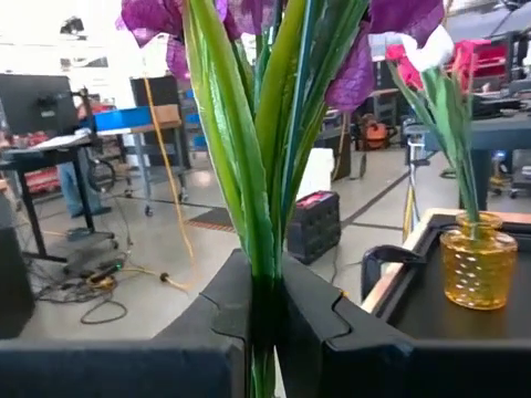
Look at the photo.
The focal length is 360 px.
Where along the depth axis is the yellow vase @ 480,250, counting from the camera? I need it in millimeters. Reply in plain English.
The yellow vase @ 480,250 is at a depth of 391mm.
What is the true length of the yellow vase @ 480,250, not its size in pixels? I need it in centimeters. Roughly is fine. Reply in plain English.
The maximum extent of the yellow vase @ 480,250 is roughly 10cm.
